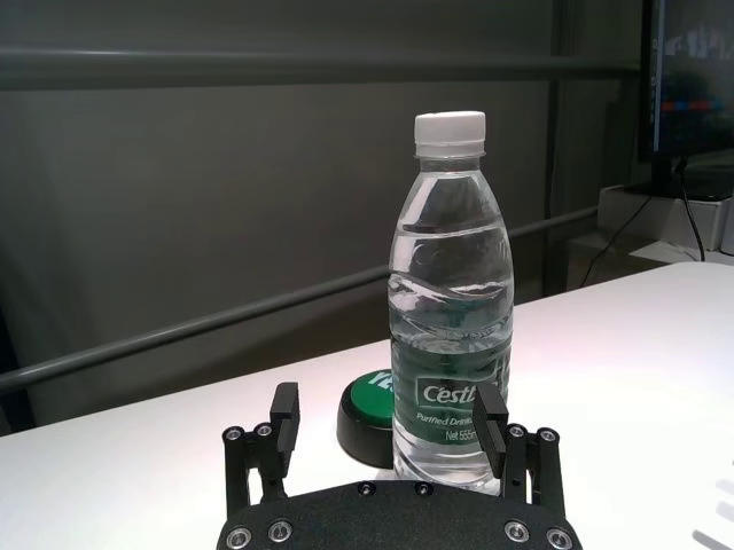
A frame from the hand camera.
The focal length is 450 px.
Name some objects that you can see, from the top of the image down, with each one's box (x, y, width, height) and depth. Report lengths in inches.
- black computer monitor: [638, 0, 96, 195]; 33.2 in
- clear plastic water bottle: [389, 111, 125, 382]; 8.1 in
- white box: [598, 186, 134, 64]; 38.6 in
- green and black button: [337, 370, 56, 99]; 12.5 in

